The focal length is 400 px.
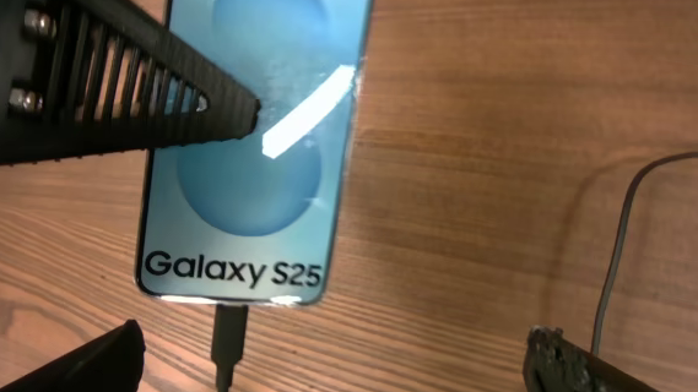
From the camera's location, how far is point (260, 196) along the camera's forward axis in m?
0.14

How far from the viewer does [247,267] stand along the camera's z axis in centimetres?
14.4

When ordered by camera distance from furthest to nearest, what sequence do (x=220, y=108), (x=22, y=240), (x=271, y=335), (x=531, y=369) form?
(x=22, y=240) → (x=271, y=335) → (x=220, y=108) → (x=531, y=369)

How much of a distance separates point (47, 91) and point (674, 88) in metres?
0.34

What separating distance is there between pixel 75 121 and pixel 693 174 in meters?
0.33

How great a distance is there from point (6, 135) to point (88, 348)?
65 millimetres

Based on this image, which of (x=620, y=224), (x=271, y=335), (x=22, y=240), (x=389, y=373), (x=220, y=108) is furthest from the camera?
(x=22, y=240)

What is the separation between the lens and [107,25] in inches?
4.31

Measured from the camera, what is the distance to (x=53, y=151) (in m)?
0.11

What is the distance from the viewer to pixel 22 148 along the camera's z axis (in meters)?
0.10

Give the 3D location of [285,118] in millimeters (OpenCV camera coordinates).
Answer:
(-23, -28, 143)

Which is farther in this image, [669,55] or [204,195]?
[669,55]

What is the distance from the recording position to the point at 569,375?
0.08 metres

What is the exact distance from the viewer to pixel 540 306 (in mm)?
273

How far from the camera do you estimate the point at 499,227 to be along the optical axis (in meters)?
0.29

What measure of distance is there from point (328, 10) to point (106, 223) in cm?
38.0

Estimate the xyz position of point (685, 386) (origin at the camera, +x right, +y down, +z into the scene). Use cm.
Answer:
(20.2, 11.5, 24.4)

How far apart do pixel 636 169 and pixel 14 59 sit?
320 millimetres

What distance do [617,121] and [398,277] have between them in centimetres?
18.4

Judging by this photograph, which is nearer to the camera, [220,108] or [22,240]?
[220,108]

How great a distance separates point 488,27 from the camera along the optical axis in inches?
12.05

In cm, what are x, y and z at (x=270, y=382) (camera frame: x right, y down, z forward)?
(-6.7, 15.9, 33.2)

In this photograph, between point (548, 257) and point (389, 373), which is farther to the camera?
point (389, 373)
